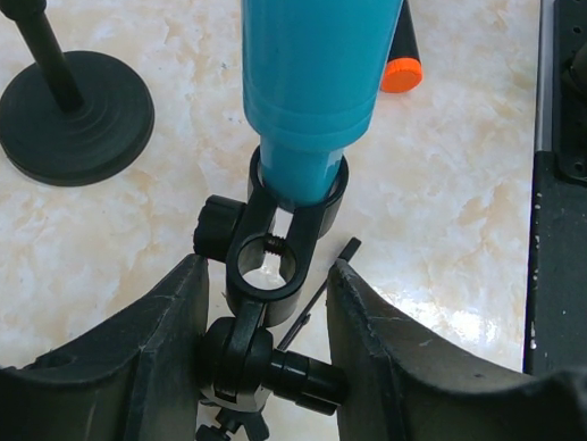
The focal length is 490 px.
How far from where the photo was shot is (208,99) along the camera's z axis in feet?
1.22

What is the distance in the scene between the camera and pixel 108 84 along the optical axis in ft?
1.14

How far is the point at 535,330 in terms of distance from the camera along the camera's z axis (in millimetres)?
327

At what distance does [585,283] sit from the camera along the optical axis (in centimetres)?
34.3

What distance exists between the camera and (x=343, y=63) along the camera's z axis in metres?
0.10

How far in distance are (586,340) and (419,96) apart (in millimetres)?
209

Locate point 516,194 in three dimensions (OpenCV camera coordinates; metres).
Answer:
(0.163, -0.019, 0.369)

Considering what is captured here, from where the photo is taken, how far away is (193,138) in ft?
1.17

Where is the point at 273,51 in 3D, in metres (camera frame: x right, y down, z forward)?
(-0.004, -0.033, 0.095)

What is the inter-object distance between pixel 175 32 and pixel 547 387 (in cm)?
41.2

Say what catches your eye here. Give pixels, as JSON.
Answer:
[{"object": "stand clip", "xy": [284, 236]}]

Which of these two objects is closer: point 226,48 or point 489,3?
point 226,48

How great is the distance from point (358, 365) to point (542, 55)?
439 millimetres

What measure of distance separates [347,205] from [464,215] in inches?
3.32

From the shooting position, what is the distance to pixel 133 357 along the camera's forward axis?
75 millimetres

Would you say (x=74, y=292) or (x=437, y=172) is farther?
(x=437, y=172)

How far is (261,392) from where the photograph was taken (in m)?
0.12

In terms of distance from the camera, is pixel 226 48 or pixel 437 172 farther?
pixel 226 48
